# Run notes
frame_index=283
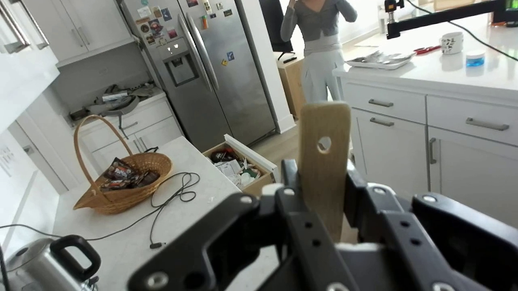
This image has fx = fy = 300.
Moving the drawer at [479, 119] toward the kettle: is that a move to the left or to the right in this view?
left
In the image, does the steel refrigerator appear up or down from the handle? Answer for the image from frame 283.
up
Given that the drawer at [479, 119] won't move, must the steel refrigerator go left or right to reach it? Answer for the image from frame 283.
right
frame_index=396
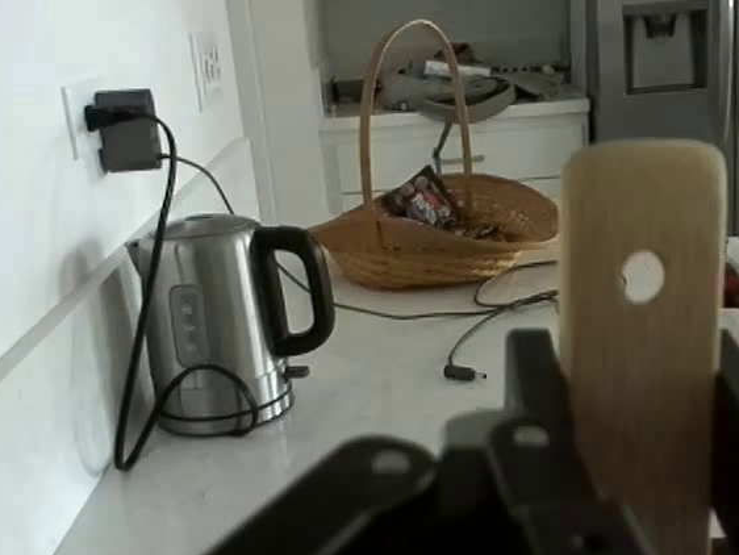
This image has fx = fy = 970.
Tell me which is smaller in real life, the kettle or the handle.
the handle
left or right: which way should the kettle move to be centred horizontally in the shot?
right
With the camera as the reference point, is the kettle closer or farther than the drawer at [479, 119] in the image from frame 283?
closer
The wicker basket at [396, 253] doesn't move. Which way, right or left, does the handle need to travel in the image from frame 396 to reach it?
right
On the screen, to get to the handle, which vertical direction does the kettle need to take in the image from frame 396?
up
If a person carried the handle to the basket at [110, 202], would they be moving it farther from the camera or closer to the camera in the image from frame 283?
farther
